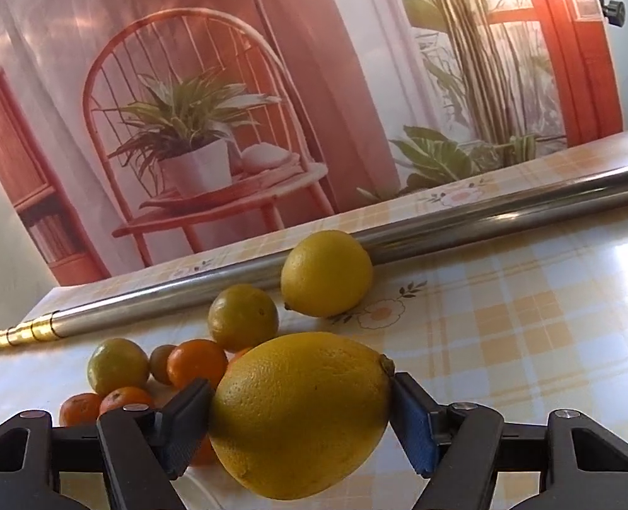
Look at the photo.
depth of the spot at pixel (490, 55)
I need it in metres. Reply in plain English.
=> Looks like 0.614 metres.
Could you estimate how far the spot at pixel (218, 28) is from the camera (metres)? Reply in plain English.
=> 0.676 metres or so.
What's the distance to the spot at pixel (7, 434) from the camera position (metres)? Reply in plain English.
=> Approximately 0.073 metres.
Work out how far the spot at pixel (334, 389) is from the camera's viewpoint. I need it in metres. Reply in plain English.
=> The spot at pixel (334, 389) sits about 0.120 metres away.
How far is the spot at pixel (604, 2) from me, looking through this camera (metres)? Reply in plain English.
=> Its depth is about 0.682 metres.
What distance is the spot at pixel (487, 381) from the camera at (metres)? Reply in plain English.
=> Approximately 0.218 metres.
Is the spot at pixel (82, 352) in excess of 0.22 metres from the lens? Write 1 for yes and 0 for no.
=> 1
